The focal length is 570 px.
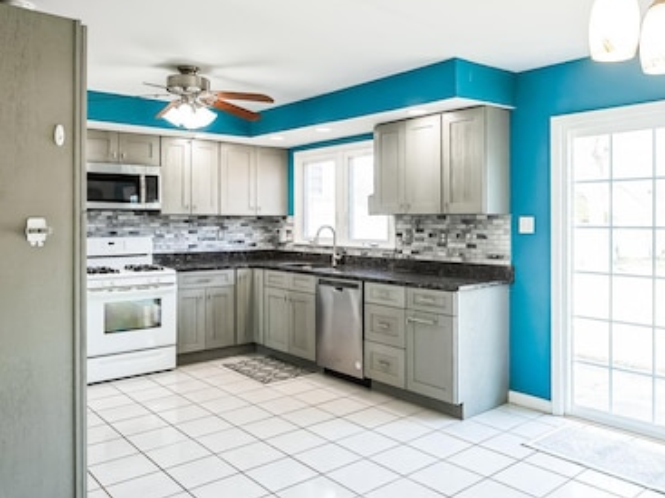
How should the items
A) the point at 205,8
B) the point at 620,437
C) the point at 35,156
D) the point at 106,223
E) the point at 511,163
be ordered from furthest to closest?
the point at 106,223 → the point at 511,163 → the point at 620,437 → the point at 205,8 → the point at 35,156

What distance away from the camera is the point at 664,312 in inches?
136

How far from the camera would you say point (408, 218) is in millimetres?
5137

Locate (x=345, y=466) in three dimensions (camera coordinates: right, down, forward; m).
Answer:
(0.08, 1.20, 3.23)

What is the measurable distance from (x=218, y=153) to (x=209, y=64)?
1894 millimetres

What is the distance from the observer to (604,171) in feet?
12.2

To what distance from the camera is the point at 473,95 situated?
385 centimetres

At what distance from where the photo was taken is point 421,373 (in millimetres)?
4141

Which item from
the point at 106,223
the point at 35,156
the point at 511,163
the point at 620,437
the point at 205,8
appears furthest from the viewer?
the point at 106,223

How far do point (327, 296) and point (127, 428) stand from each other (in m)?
1.86

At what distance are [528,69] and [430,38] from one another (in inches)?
41.3

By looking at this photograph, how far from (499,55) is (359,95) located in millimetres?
1247

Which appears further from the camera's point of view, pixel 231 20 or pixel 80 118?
pixel 231 20

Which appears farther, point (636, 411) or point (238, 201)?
point (238, 201)

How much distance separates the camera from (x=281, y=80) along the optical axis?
4483 mm

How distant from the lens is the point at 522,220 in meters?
4.12

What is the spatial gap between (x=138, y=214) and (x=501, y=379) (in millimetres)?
3703

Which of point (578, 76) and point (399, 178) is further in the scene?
point (399, 178)

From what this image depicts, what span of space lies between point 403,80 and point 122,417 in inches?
123

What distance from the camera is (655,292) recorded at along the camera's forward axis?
3496 millimetres

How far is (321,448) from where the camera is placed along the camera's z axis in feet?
11.4

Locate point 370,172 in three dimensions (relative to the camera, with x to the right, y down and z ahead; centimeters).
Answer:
(39, -76, 557)

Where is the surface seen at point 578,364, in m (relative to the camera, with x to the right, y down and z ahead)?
(1.73, 0.81, 3.93)
